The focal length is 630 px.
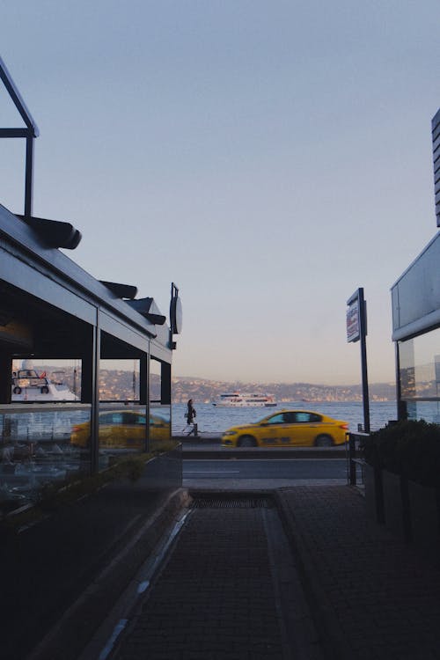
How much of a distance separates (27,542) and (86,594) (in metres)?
1.08

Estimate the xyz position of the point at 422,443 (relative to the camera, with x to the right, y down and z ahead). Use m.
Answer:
(2.12, 1.18, 6.55)

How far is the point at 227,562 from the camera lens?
6.92 m

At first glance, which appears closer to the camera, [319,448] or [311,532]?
[311,532]

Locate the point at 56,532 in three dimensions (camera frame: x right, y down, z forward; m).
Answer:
(-1.33, 1.66, 5.11)

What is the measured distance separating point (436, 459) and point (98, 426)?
12.1ft

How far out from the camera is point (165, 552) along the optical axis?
758 cm

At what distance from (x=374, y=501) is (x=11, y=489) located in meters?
5.18

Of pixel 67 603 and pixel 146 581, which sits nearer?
pixel 67 603

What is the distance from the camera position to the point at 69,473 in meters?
6.24

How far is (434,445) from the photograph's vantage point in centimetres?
637

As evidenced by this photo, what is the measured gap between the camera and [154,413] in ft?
36.4

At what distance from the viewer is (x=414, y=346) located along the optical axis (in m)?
10.1

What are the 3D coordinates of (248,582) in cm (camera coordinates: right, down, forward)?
(28, 249, 618)

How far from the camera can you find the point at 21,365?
12328 millimetres

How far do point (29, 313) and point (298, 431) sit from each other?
1672cm

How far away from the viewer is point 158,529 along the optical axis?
27.6 feet

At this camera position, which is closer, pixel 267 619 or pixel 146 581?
pixel 267 619

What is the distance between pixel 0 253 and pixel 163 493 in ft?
21.9

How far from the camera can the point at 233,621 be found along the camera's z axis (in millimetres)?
4980

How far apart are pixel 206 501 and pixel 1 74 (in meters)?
8.43

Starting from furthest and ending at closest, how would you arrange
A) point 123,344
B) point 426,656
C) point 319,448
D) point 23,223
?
1. point 319,448
2. point 123,344
3. point 23,223
4. point 426,656

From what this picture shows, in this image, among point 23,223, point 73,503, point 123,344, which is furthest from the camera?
point 123,344
